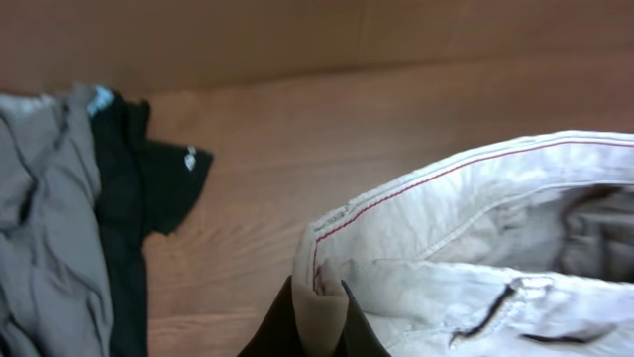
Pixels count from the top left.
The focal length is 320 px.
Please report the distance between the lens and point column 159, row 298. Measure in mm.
Roughly 467 millimeters.
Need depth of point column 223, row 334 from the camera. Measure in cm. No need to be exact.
Roughly 45 centimeters.
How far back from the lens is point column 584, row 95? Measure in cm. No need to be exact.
Roughly 55 centimeters.
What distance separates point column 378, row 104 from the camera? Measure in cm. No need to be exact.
Roughly 56 centimeters.
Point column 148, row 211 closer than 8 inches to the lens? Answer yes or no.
No.
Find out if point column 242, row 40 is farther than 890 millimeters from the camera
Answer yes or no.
No.
